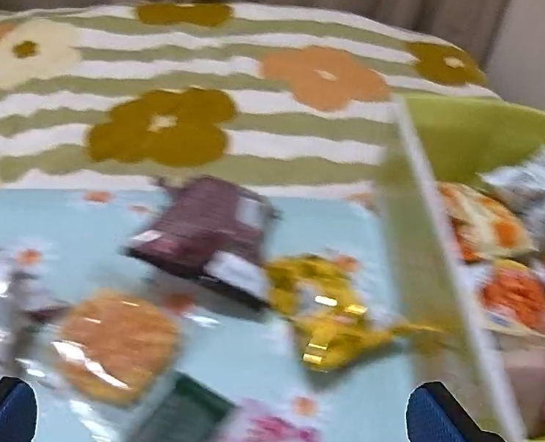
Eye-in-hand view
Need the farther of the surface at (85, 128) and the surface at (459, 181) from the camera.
The surface at (85, 128).
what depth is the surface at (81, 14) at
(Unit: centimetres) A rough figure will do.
106 cm.
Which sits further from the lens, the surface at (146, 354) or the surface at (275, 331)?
The surface at (275, 331).
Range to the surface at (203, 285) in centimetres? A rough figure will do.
33 cm.
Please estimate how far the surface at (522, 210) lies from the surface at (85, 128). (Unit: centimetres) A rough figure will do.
71 cm.
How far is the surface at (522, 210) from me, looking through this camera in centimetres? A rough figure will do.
38 cm.
